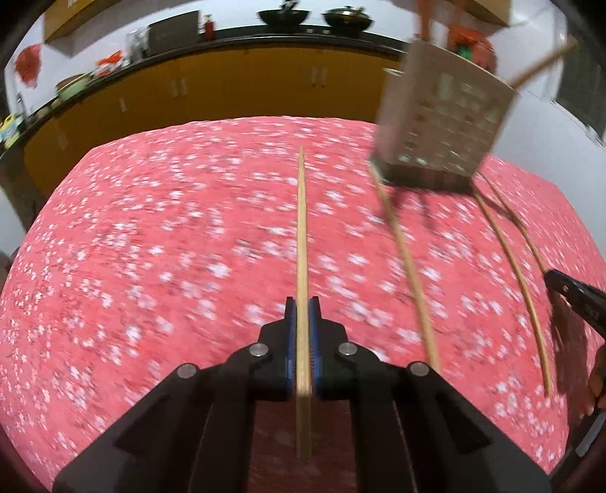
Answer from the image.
Query: Tell me the depth offset from the long wooden chopstick @ (301,228) to point (264,100). In centimeters, please. Answer in JSON.
Result: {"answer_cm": 93.8}
Query: Tell me the depth offset from point (485,369) to the beige perforated utensil holder @ (442,118). In centimeters, please. Answer in JSON.
Result: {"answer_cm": 4.9}
Query: Tell me the depth offset from point (321,259) to point (362,168). In centimeters, please. Answer in JSON.
Result: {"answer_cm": 7.4}
Query: Tell me the depth offset from point (264,417) to point (360,259). In centimeters, please. Answer in JSON.
Result: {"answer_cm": 6.4}
Query: Measure the straight-line distance from point (362,168) to the long wooden chopstick @ (301,228). In centimeters, please. Answer in JSON.
Result: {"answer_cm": 11.8}
